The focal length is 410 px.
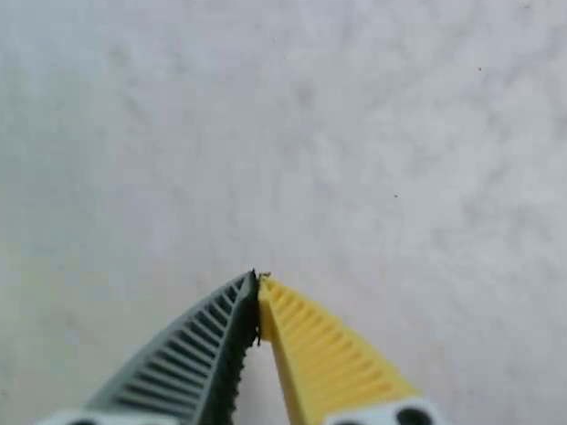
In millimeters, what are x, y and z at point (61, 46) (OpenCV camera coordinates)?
(-101, -76, 189)

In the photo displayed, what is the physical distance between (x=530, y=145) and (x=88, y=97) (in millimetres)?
185

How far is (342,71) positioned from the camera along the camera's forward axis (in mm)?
175

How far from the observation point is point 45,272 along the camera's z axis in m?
0.164

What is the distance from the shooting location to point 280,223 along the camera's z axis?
0.162 meters

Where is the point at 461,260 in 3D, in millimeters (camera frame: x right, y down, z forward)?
(66, 18, 153)

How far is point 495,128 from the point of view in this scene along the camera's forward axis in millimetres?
164

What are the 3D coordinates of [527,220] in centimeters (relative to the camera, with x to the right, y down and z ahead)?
(9.1, 0.3, 15.5)

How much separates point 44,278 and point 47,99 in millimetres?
79

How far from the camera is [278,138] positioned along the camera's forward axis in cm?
17.0

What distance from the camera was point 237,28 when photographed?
184 mm

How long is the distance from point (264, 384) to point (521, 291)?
0.099 meters

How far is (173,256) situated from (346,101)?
3.71 inches

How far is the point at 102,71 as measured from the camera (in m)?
0.184

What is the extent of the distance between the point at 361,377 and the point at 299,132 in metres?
0.106

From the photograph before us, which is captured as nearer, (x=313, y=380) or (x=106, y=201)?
(x=313, y=380)

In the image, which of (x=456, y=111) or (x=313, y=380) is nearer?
(x=313, y=380)

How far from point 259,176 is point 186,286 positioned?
0.052 m

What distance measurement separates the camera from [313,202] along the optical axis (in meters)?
0.163

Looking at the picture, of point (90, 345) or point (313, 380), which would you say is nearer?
point (313, 380)

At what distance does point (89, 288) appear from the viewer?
0.161m
